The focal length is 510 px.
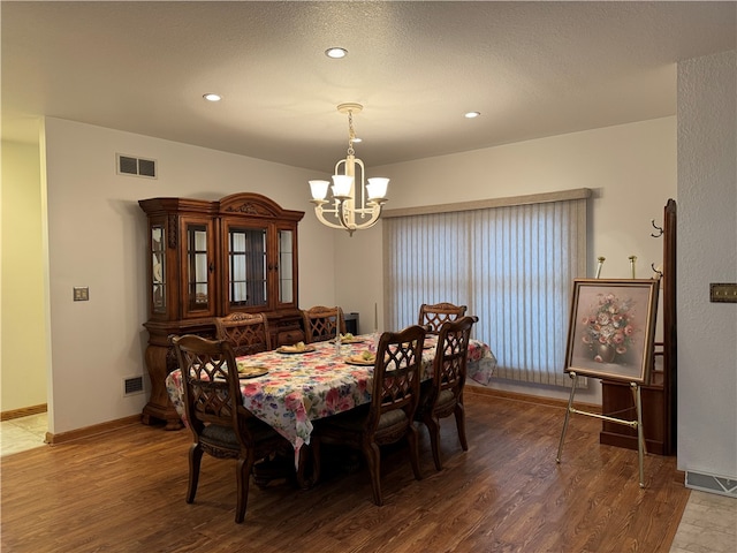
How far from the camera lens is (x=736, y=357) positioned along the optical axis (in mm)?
2902

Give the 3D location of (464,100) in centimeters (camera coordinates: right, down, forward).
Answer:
(69, -126, 368)

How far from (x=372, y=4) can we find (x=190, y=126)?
2.46m

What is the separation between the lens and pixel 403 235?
5.86 metres

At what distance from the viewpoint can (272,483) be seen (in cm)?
315

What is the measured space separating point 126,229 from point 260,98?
185cm

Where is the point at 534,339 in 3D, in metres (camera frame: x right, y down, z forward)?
(1.59, 0.60, 4.91)

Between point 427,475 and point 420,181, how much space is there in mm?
3363

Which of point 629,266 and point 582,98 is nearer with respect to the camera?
point 582,98

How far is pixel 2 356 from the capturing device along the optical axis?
15.6 feet

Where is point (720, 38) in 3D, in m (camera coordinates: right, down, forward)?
(1.87, -1.26, 2.72)

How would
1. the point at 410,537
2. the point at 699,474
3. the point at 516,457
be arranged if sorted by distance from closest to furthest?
1. the point at 410,537
2. the point at 699,474
3. the point at 516,457

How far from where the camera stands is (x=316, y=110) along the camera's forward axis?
12.6 ft

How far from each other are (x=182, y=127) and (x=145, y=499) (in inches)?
113

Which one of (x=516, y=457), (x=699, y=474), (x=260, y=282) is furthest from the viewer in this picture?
(x=260, y=282)

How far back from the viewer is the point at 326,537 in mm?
2520

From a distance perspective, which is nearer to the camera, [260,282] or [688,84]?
[688,84]

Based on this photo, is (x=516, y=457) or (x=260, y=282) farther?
(x=260, y=282)

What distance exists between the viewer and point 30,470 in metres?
3.47

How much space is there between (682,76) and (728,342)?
5.17ft

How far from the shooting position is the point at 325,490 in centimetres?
305

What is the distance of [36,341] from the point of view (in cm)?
497

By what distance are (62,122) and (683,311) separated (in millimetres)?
4634
